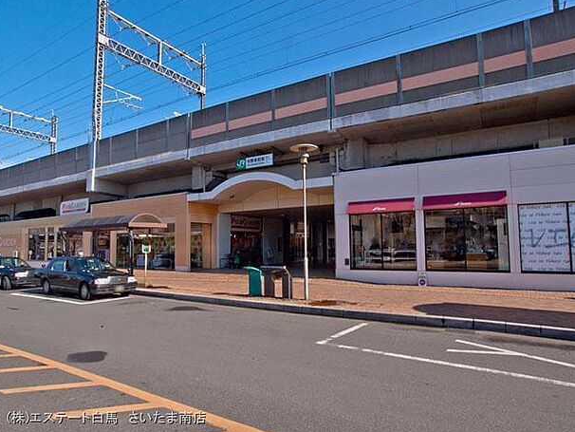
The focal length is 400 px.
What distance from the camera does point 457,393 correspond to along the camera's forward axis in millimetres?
4622

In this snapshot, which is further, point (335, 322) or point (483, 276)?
point (483, 276)

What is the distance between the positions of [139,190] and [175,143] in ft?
26.7

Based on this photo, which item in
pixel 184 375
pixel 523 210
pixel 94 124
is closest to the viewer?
pixel 184 375

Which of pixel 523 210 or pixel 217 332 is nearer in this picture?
pixel 217 332

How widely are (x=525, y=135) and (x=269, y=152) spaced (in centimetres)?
1238

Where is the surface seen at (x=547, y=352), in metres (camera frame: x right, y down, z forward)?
(4.18, 2.20, 6.47)

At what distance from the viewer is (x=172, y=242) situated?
25296 millimetres

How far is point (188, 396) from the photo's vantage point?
4.51m

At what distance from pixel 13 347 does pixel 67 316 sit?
3174 mm

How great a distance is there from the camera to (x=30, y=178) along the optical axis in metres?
37.2

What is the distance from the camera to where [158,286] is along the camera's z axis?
16.0 meters

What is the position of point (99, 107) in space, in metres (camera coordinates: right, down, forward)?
(-13.21, -7.59, 28.15)

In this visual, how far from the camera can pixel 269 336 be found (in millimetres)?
7586

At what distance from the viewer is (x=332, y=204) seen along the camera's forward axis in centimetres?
2247

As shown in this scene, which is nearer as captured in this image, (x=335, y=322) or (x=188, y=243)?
(x=335, y=322)

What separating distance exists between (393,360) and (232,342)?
9.13 feet

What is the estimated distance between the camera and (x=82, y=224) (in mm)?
19061

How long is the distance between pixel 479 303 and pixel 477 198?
5.01 m

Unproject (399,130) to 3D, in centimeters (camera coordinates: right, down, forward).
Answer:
(520, -395, 1856)

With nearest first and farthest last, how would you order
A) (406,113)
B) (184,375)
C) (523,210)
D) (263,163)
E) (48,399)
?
(48,399) → (184,375) → (523,210) → (406,113) → (263,163)

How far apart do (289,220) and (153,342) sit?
25987 mm

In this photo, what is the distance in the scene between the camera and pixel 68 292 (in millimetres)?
14414
